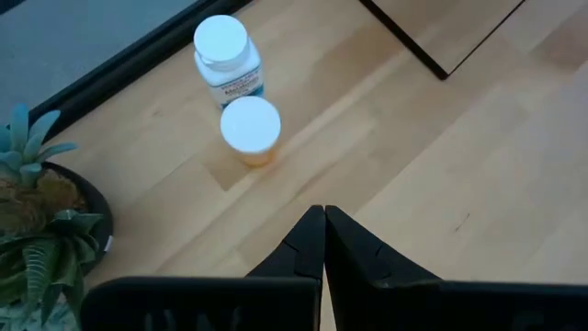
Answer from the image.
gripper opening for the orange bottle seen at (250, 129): 4.5 cm.
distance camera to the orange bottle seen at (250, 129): 22.1 cm.
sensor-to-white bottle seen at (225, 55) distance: 21.5 cm.
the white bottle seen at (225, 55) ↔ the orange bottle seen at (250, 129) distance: 5.6 cm.
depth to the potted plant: 18.0 cm.
